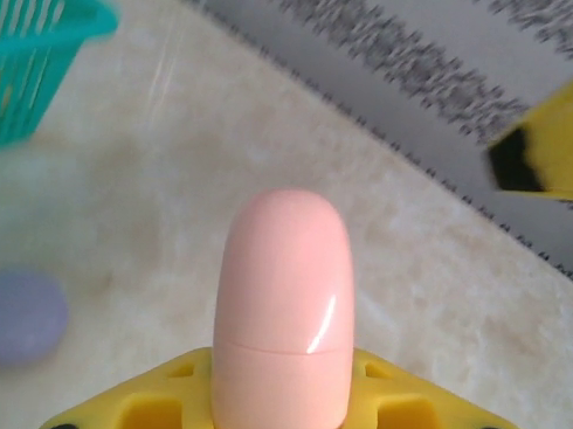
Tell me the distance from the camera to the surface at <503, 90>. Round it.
55 cm.

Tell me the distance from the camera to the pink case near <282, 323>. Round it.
6 cm.

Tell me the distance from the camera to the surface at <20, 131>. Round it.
30 cm.

